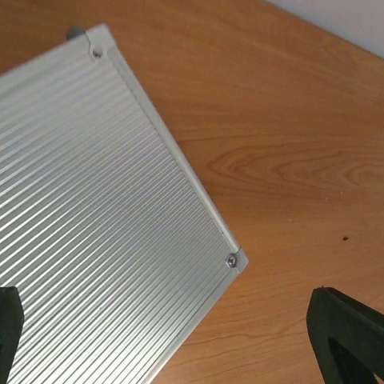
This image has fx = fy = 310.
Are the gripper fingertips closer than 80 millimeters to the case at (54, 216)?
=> no
